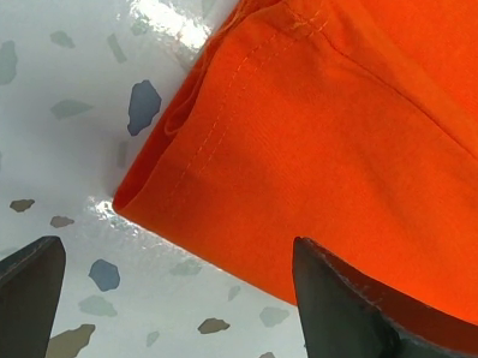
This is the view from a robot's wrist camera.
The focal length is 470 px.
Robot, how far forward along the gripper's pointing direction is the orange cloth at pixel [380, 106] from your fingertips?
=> 3.1 in.
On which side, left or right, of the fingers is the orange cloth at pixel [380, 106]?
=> Right.
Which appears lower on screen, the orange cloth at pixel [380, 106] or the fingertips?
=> The fingertips.
